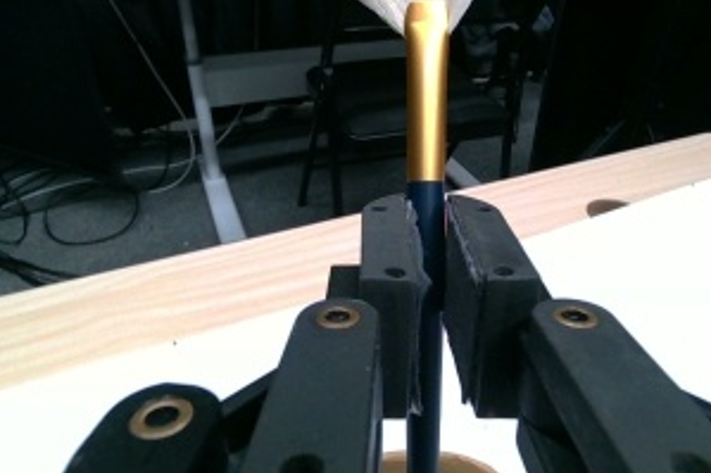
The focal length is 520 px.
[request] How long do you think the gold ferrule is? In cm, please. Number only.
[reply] 3.3
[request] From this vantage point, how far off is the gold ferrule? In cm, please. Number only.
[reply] 9.6
